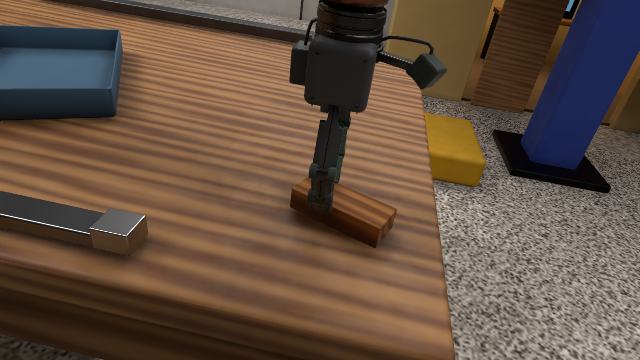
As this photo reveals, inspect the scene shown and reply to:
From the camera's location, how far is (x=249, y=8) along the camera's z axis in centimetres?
561.2

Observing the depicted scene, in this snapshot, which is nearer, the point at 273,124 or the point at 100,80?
the point at 273,124

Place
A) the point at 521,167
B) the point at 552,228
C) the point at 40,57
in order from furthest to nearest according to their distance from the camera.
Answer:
the point at 521,167
the point at 552,228
the point at 40,57

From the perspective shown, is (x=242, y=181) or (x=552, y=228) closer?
(x=242, y=181)

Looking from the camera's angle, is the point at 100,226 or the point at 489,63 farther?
the point at 489,63

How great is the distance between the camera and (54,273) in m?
0.384

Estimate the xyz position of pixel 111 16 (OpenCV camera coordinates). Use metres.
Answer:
(-0.608, -0.477, 1.186)

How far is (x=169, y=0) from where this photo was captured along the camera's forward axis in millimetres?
5579

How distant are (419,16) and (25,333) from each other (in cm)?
329.5

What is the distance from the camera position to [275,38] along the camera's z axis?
117.3cm

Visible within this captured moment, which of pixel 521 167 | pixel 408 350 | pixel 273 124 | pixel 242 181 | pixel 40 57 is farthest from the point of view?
pixel 521 167

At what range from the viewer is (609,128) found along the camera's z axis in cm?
339.8

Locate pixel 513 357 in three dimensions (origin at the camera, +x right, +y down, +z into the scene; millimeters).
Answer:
(649, 596, 1364)

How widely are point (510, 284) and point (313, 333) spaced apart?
154.3 centimetres

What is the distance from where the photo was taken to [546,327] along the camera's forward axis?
1.492 m

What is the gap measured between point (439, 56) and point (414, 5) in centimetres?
45.3

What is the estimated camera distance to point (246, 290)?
0.388 m

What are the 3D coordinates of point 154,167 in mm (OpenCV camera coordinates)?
(-223, -17, 547)

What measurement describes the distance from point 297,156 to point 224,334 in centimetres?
30.2

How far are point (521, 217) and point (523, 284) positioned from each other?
52.3cm

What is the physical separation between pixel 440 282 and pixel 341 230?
123 mm

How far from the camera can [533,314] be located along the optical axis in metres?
1.538

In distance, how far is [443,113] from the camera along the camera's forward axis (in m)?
3.215
